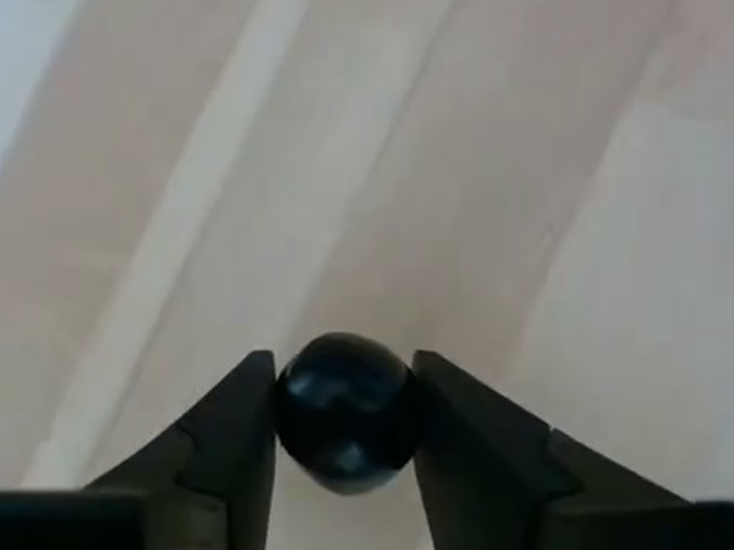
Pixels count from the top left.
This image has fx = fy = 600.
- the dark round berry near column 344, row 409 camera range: 8.7 cm
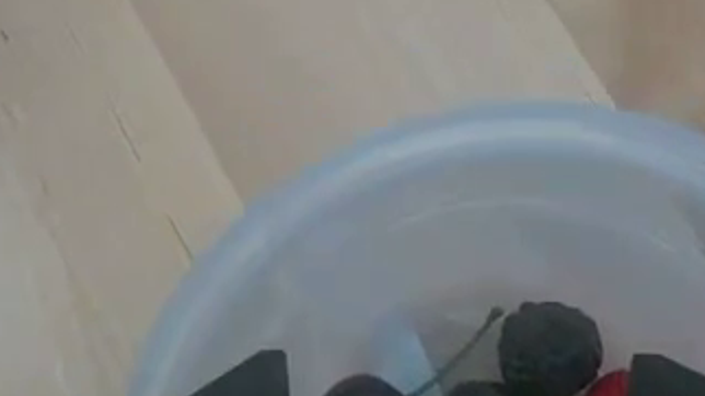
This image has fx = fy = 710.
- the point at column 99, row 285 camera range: 18.2 cm
